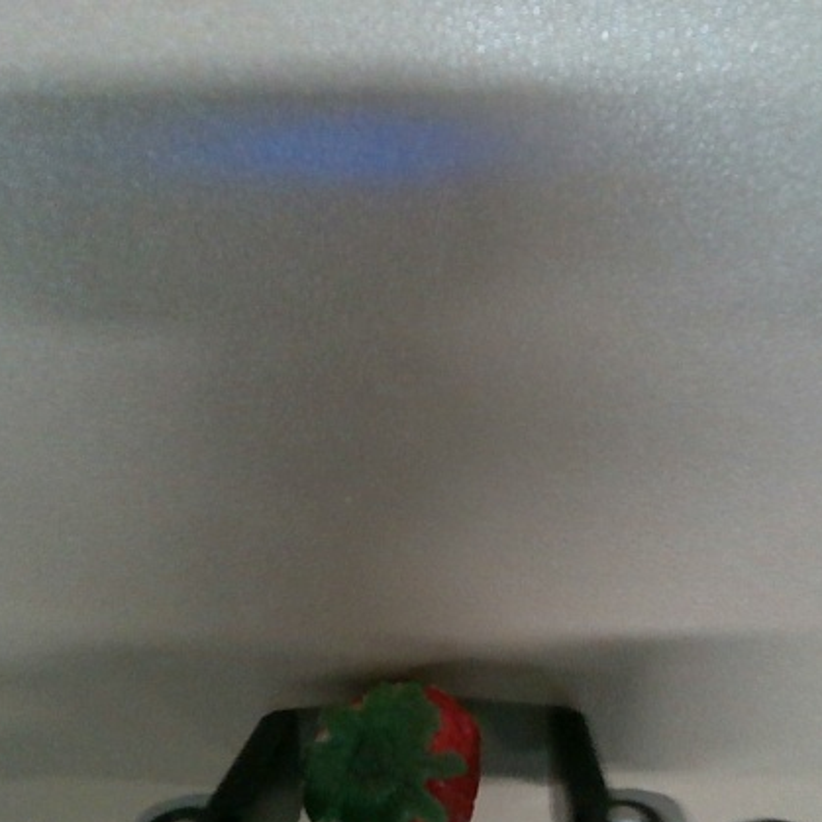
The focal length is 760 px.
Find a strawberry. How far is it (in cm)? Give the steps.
Location: (389, 756)
Edges: (305, 775), (479, 775)
Apparent span = 479 - 305 = 174 px
Actual span ≈ 3.1 cm
Distance = focal length · actual span / apparent span = 760 · 3.1 / 174 = 13.5 cm
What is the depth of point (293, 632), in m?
0.141
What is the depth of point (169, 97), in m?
0.102
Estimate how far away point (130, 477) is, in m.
0.127
